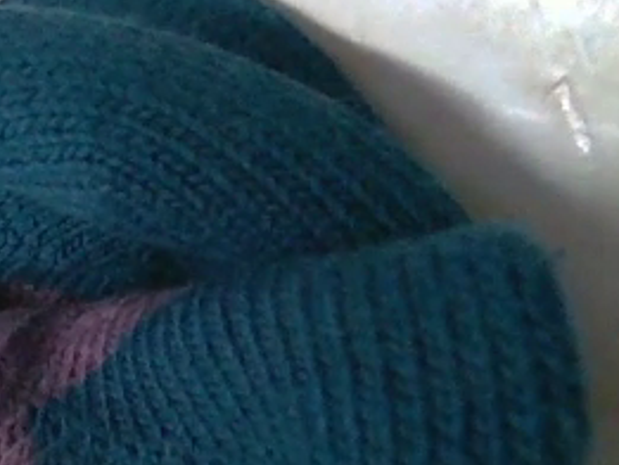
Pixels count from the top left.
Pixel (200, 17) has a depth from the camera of 9.0 cm.
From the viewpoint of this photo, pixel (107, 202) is 7.1 cm away.
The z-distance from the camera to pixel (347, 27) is 8.7 cm.
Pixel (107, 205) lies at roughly 7.1 cm from the camera.
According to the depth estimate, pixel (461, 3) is 8.2 cm from the camera.
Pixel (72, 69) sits 7.2 cm from the camera.
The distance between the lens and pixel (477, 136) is 8.3 cm.
